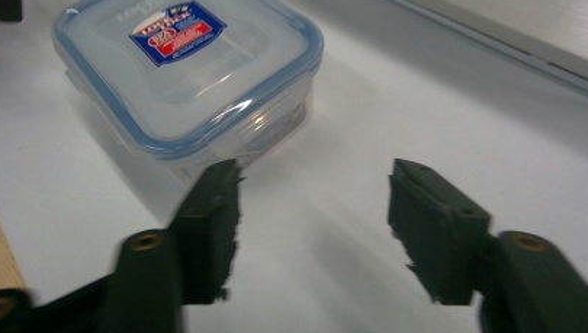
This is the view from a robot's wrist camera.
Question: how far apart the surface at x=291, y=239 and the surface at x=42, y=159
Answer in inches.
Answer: 6.0 inches

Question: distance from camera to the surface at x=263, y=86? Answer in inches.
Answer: 4.9 inches

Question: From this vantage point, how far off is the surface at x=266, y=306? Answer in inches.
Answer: 5.2 inches

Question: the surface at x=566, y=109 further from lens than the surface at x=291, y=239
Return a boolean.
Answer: true

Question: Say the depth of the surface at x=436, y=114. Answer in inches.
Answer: 6.9 inches

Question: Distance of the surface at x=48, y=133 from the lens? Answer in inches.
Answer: 7.4 inches

